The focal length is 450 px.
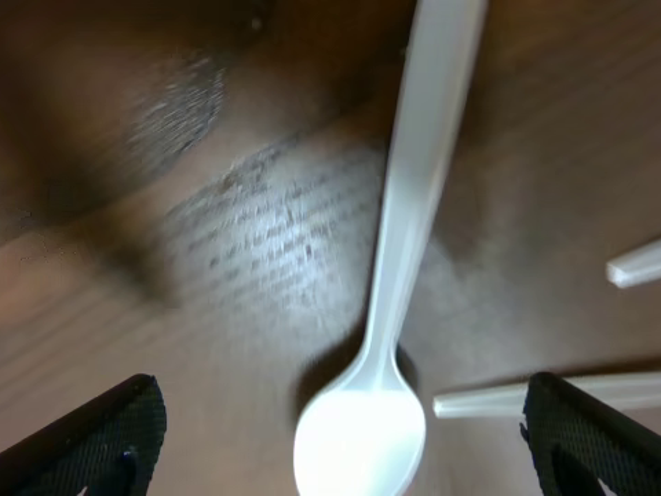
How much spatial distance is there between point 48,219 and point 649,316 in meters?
0.153

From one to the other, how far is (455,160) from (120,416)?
0.264 ft

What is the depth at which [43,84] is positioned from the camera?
8.0 centimetres

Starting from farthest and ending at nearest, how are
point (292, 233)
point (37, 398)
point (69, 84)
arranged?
point (37, 398) → point (292, 233) → point (69, 84)

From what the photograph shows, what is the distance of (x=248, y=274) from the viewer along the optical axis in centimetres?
10.6

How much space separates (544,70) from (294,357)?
0.294ft

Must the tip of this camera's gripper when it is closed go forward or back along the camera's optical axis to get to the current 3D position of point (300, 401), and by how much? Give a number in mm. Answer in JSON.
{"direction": "forward", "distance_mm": 38}

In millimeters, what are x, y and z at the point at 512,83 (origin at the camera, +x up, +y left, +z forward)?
(31, -35, 84)

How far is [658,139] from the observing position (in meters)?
0.093

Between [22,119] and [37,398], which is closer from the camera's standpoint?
[22,119]

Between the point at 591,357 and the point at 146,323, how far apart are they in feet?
0.410

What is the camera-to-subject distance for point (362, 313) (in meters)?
0.115

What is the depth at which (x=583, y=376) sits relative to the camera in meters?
0.135

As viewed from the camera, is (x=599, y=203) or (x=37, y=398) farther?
(x=37, y=398)

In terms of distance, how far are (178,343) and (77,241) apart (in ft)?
0.118

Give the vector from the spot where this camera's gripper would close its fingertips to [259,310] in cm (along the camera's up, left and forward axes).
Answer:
(1.9, 1.9, 1.7)

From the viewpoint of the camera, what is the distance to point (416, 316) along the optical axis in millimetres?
116

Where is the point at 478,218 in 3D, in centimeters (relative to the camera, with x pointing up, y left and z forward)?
(0.7, -3.4, 10.1)

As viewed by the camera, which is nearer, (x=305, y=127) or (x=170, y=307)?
(x=305, y=127)

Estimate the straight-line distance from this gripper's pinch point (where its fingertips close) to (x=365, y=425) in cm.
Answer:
3.9

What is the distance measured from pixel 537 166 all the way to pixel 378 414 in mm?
79

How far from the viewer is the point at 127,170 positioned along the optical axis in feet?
0.293

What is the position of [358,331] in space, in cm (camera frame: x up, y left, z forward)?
(-2.2, -0.7, 11.8)

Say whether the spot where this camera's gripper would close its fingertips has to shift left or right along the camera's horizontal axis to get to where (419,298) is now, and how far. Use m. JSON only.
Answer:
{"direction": "right", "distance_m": 0.021}

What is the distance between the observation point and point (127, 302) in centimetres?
10.8

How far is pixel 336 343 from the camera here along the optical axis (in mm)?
120

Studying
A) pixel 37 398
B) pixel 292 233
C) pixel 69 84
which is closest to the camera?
pixel 69 84
